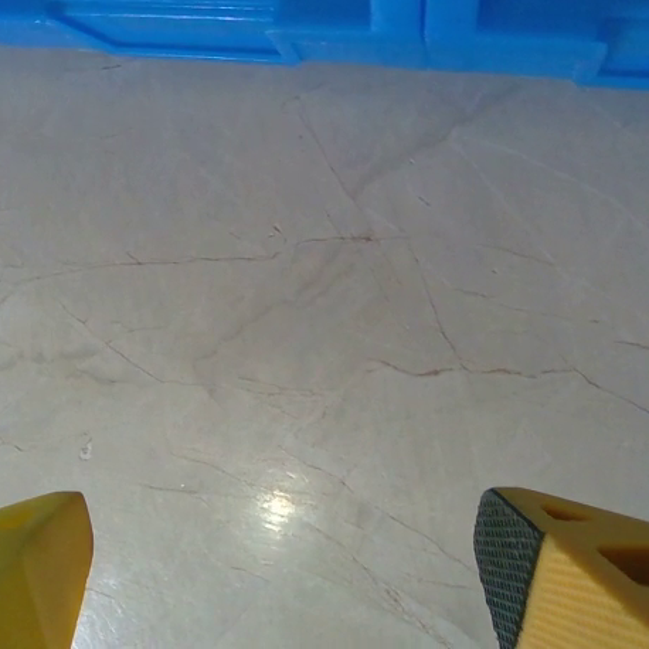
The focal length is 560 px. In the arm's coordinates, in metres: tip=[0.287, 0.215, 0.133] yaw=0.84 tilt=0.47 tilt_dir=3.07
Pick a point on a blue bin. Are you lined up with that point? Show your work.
Blue bin: at (648, 29)
Where the gripper would land: (378, 376)
Error right in the picture ≈ 0.067 m
Error up in the picture ≈ 0.093 m
Picture right, in the arm's axes = (cos(yaw), sin(yaw)) = (cos(0.84), sin(0.84)) = (0.667, 0.745)
Picture up, in the arm's axes = (-sin(yaw), cos(yaw)) = (-0.745, 0.667)
Move = error right × picture right + error up × picture up = 0.067 × (0.667, 0.745) + 0.093 × (-0.745, 0.667) = (-0.025, 0.112) m
Target = tip + move = (0.287, 0.215) + (-0.025, 0.112) = (0.262, 0.327) m
Length of the move = √((-0.025)² + 0.112²) = 0.115 m
Lined up (within 0.02 m)? 0.115 ≥ 0.02, so no
